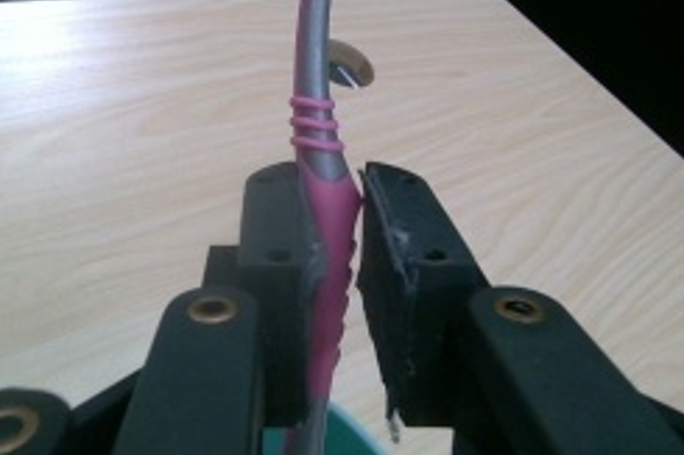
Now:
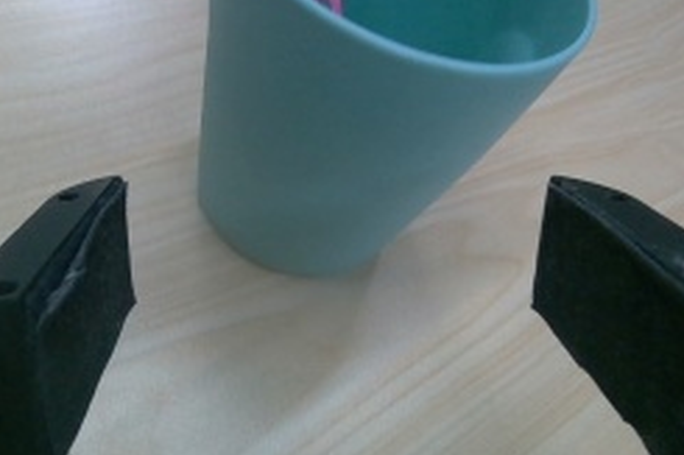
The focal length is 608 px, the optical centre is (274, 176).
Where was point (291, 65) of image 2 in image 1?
out of view
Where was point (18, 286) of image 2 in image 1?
on the gripper
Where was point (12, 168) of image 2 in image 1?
out of view
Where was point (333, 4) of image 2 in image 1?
out of view
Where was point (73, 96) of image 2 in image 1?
out of view
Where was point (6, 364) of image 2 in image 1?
on the gripper
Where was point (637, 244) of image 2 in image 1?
on the gripper
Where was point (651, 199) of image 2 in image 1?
out of view
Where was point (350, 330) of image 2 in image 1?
out of view
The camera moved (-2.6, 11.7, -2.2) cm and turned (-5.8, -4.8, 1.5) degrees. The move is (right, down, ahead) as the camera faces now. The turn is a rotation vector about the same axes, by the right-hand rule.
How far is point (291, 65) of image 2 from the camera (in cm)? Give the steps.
Match in image 1: out of view, so can't triangulate
Depth by eye ≈ 11.8 cm
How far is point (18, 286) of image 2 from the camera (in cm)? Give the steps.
Match in image 1: it moves with the camera, so can't triangulate
Depth by eye ≈ 6.6 cm
